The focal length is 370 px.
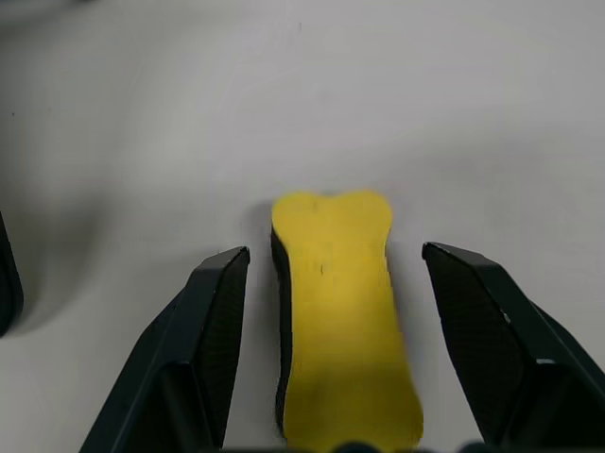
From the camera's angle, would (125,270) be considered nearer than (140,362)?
No

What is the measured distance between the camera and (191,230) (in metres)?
0.121

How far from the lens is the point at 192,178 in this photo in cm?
12.9

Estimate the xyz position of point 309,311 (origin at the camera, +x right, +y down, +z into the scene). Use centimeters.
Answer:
(0.3, 2.2, 9.4)

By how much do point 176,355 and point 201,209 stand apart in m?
0.070

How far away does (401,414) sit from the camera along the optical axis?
0.276 feet

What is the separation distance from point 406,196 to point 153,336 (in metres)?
0.097

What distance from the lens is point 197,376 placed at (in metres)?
0.062

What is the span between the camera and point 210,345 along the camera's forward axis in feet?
0.223

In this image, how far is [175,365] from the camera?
0.199 feet

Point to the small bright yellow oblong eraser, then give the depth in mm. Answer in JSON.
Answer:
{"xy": [341, 310], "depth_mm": 95}

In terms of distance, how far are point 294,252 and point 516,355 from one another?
0.057 m

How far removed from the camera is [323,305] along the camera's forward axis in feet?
0.313

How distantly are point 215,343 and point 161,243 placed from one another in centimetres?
5.6

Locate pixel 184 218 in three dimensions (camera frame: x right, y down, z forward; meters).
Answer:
(-0.037, -0.002, 0.122)

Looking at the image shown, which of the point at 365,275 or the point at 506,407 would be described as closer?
the point at 506,407

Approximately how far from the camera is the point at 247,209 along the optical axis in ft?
0.413
